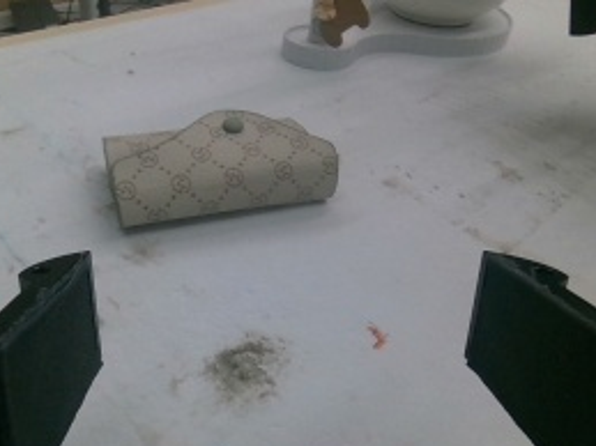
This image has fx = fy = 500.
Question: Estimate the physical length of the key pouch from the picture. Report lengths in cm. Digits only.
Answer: 10.8

